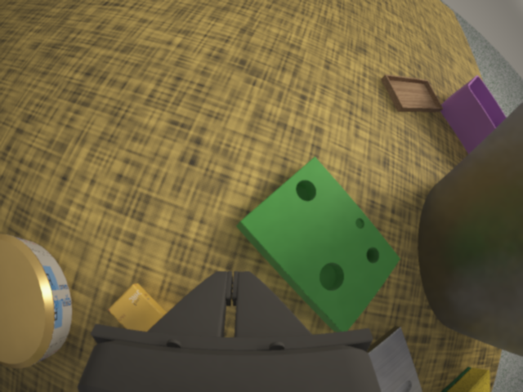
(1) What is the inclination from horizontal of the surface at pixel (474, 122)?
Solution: ~90°
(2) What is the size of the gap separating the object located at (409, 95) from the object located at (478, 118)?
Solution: ~0.7 centimetres
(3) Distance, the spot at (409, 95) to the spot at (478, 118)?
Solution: ~9.7 centimetres
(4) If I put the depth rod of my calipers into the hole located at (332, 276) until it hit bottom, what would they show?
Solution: ~1.2 centimetres
